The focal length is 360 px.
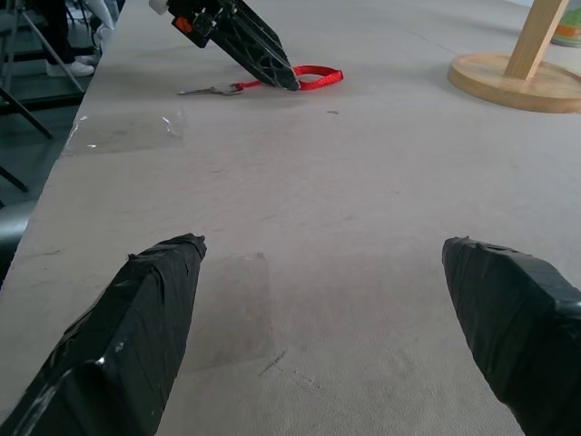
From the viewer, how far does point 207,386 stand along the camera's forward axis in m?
0.12

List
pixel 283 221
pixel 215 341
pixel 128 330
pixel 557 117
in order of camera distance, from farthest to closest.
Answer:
1. pixel 557 117
2. pixel 283 221
3. pixel 215 341
4. pixel 128 330

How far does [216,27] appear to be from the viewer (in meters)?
0.26

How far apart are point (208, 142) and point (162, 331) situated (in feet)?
0.57

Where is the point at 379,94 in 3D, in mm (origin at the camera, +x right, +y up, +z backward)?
(78, 103, -296)

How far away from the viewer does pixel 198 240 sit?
0.10 metres

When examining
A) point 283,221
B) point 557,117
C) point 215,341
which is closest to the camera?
point 215,341

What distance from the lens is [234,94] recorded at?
0.918ft

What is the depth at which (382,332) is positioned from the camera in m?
0.13

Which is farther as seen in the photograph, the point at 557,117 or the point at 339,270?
the point at 557,117

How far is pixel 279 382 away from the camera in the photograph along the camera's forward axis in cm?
11.7

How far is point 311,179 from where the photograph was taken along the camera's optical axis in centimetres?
20.3

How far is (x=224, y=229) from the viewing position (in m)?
0.17

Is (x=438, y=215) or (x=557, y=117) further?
(x=557, y=117)

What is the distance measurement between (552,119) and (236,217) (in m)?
0.27

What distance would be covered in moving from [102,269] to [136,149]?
9.7 cm

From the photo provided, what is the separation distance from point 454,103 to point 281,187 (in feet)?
0.62

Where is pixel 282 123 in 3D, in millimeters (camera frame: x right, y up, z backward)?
(-2, 65, -248)

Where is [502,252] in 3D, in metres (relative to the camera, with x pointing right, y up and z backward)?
(0.048, -0.008, -0.078)

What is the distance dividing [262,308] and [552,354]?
95 mm

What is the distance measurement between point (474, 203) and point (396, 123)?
0.09m

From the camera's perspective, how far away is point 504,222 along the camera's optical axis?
17.9cm

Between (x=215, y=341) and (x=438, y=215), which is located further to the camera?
(x=438, y=215)
